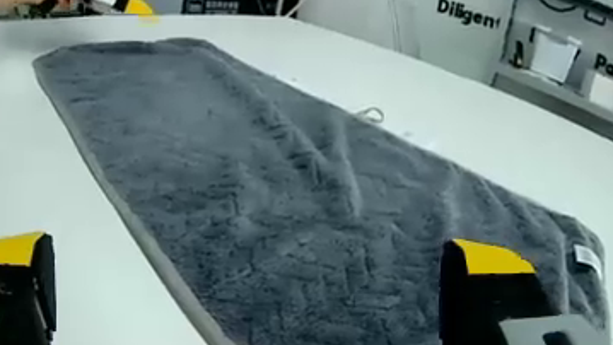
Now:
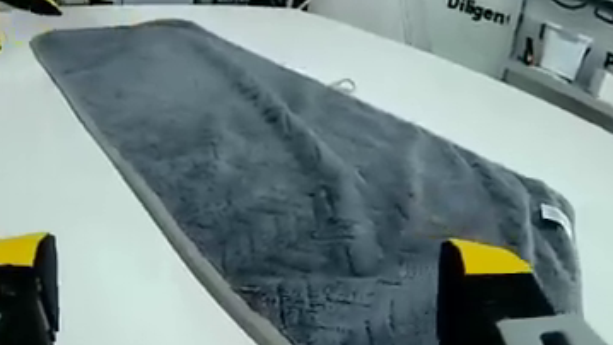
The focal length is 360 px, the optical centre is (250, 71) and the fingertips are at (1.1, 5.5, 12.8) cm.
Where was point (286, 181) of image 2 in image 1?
[314, 237]
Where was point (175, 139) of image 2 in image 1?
[190, 188]
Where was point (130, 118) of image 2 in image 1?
[140, 162]
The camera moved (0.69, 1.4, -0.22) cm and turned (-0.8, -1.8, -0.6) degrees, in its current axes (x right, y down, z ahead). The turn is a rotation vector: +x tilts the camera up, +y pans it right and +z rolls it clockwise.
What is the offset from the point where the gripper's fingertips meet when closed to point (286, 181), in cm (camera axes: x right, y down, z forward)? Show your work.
Match in image 1: (314, 237)
Lens distortion: too large to triangulate
Estimated depth ≈ 26.8 cm
Right of the camera ≈ 2.8 cm
Down from the camera ≈ 8.5 cm
From the fingertips = (right, down, depth) - fingertips = (2.8, 8.5, 26.8) - (1.1, 5.5, 12.8) = (1.7, 3.0, 14.0) cm
Between the fingers? no
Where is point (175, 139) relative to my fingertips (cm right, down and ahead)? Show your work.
Match in image 1: (190, 188)
Lens distortion: too large to triangulate
Estimated depth ≈ 30.3 cm
Right of the camera ≈ -6.5 cm
Down from the camera ≈ 5.9 cm
From the fingertips = (right, down, depth) - fingertips = (-6.5, 5.9, 30.3) - (1.1, 5.5, 12.8) = (-7.6, 0.4, 17.5) cm
Between the fingers? no
